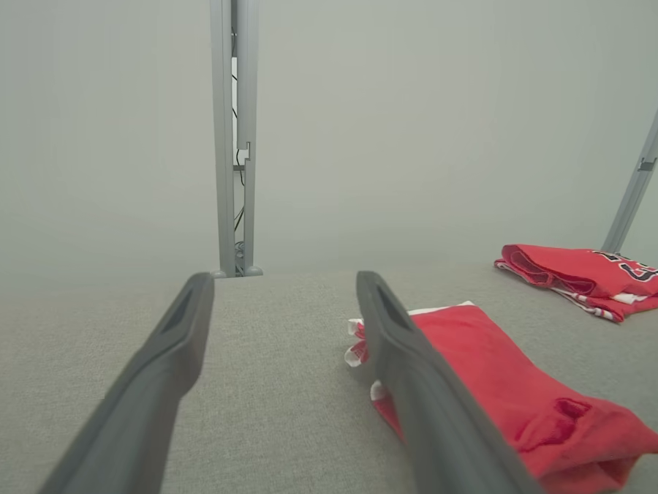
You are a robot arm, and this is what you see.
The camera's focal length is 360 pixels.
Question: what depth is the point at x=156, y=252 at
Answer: 679 mm

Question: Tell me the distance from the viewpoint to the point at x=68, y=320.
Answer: 333 mm

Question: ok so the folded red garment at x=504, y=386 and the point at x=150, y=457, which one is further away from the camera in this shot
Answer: the folded red garment at x=504, y=386

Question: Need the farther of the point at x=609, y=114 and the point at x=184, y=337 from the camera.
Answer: the point at x=609, y=114

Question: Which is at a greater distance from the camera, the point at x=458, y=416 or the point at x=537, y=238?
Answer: the point at x=537, y=238

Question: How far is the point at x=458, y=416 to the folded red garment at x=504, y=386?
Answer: 220 mm

